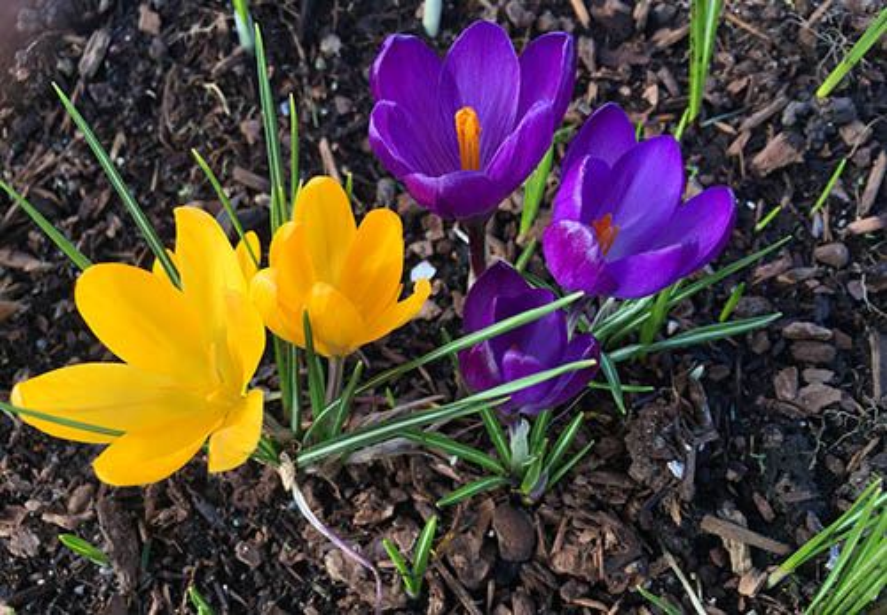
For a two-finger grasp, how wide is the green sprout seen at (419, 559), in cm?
About 1.0 cm.
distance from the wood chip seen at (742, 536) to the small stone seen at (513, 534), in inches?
Approximately 2.3 in.
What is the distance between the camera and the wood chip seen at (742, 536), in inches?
The wood chip seen at (742, 536) sits about 12.9 in away.
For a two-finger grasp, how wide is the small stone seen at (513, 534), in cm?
The small stone seen at (513, 534): about 0.9 cm.
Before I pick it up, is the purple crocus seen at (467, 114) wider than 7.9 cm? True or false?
false
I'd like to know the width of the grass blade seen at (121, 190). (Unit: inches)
Close to 0.1 in.
